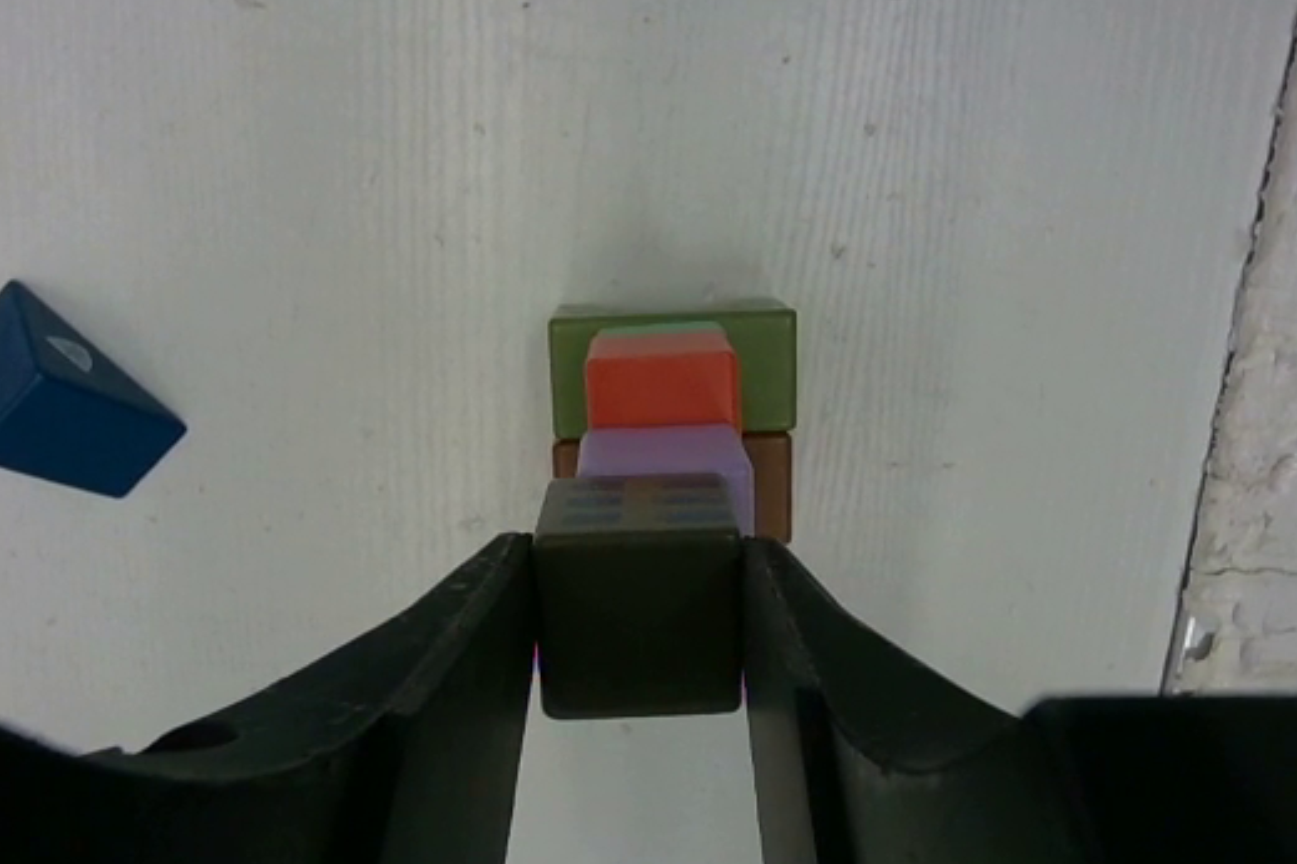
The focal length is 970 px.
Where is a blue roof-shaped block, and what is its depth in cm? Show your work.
Position in the image: (60, 392)
Edge pixels: (2, 466), (101, 351)
Size in pixels = √((101 - 2)² + (466 - 351)²) = 152 px
Physical size ≈ 3.7 cm
Distance = focal length · physical size / size in pixels = 970 · 3.7 / 152 = 23.6 cm
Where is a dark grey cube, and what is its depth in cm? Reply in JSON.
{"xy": [638, 626], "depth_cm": 14.3}
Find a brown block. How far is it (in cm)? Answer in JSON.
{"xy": [775, 484], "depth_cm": 24.2}
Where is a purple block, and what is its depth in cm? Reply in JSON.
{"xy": [663, 454], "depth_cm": 17.8}
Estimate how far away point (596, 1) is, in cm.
24.0
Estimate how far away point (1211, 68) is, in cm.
25.0
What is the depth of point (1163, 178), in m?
0.257
